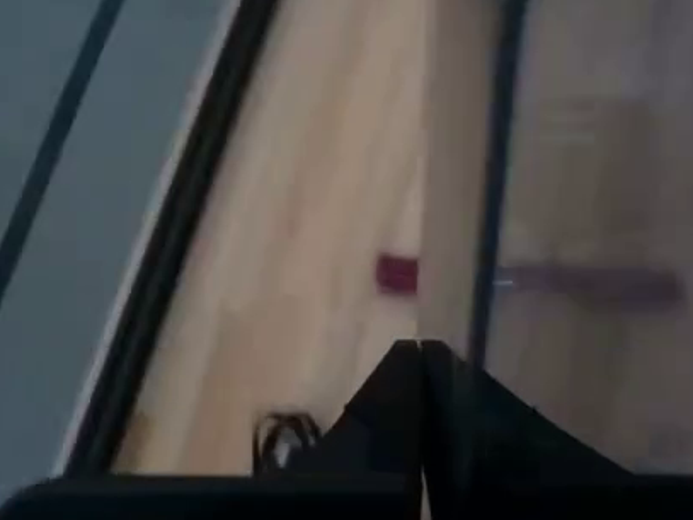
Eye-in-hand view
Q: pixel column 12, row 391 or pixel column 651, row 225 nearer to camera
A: pixel column 651, row 225
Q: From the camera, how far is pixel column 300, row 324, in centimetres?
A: 33.9 centimetres
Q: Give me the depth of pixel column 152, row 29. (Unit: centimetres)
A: 165.9 centimetres
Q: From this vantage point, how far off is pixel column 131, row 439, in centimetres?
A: 35.0 centimetres
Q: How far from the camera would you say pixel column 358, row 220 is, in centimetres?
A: 34.6 centimetres
